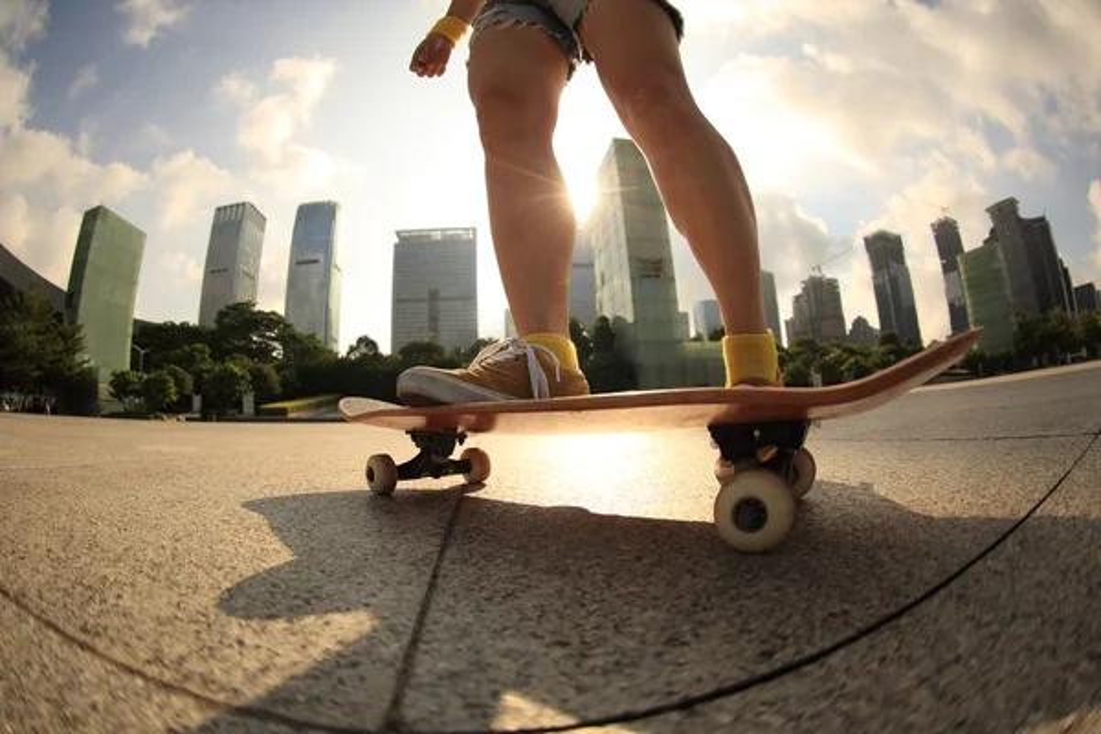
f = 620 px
Q: Looking at the picture, what's the actual width of the skateboard at pixel (x=725, y=411)? No need to be exact.
A: About 165 millimetres.
Q: Compare the depth of the skateboard at pixel (x=725, y=411) and the skateboard truck at pixel (x=428, y=461); which is closer to the camera?
A: The skateboard.
Q: In terms of distance to the camera, which is greater: the sneaker at pixel (x=494, y=378) or the wooden skateboard deck at pixel (x=670, y=400)?
A: The sneaker.
